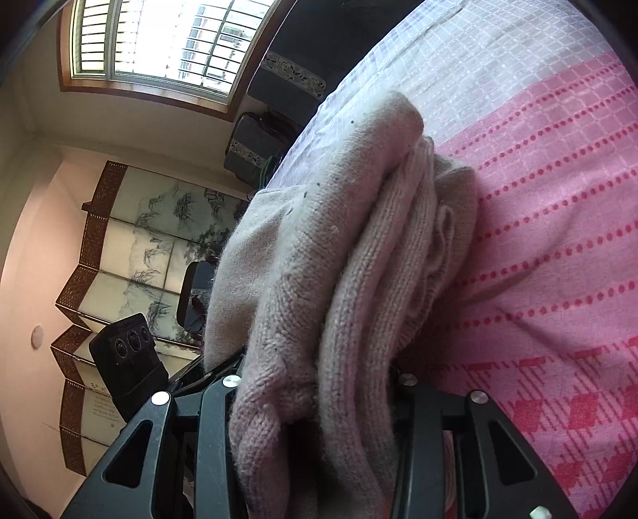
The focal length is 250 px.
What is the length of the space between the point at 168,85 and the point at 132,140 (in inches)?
26.62

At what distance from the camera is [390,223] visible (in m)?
0.078

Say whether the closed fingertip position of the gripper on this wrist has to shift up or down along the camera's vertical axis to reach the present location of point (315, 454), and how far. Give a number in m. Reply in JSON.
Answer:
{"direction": "down", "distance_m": 0.025}

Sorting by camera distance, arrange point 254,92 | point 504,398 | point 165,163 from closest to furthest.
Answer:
point 504,398 < point 254,92 < point 165,163

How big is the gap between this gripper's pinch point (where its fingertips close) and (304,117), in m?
1.372

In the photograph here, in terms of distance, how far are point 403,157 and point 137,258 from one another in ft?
7.652

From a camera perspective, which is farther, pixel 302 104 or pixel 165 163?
pixel 165 163

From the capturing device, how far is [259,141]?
1413mm

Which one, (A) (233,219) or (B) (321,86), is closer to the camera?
(B) (321,86)

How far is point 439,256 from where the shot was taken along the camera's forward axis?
8.8cm

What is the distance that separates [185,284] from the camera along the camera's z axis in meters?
1.671

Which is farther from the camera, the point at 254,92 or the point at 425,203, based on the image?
the point at 254,92

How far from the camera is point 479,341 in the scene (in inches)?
3.32

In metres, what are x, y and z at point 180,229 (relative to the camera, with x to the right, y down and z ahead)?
(-1.209, -0.375, 1.906)

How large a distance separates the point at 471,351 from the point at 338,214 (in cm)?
8.0

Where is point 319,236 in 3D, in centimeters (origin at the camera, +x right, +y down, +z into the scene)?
(0.1, -1.0, 7.3)

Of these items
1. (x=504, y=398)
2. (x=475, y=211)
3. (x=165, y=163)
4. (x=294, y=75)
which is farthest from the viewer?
(x=165, y=163)

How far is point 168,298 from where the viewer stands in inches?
74.20

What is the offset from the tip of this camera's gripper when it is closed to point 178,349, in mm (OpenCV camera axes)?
(-1276, 673, 1779)

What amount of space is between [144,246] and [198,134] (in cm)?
106.0

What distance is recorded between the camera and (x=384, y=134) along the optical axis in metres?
0.079

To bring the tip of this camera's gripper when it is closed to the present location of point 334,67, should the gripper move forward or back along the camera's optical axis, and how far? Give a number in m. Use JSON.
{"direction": "forward", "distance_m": 0.717}

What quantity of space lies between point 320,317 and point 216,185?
7.532 feet

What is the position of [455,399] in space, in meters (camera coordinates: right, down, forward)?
(0.049, 0.045, 0.068)

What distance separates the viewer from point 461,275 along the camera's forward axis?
9.8 centimetres

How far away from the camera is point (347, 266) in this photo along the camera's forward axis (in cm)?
7.6

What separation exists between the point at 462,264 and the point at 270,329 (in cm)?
8.6
